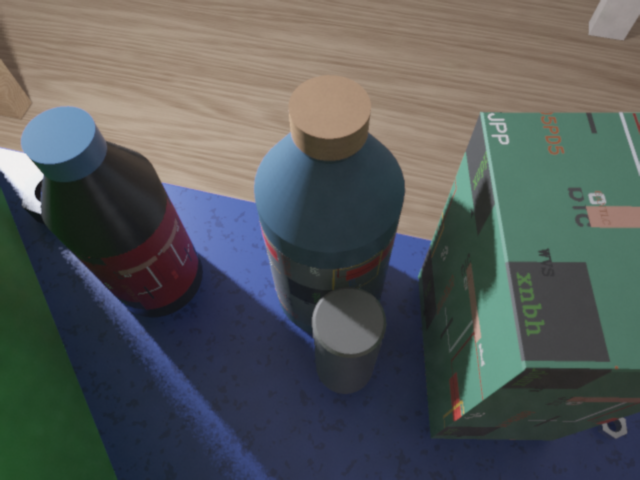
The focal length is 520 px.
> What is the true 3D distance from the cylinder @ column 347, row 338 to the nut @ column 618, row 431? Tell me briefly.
Around 0.174 m.
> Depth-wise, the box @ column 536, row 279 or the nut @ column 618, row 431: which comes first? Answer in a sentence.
It looks like the box is nearer.
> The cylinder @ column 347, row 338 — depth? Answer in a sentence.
Its depth is about 0.237 m.
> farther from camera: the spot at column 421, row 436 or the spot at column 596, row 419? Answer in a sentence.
The spot at column 421, row 436 lies farther out.
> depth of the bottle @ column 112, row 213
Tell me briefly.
0.236 m or so.
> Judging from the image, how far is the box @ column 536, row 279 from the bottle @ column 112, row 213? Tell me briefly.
Estimated: 0.179 m.
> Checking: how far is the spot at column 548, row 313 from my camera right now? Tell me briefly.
About 0.162 m from the camera.
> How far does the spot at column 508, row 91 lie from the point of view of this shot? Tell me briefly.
Close to 1.233 m.
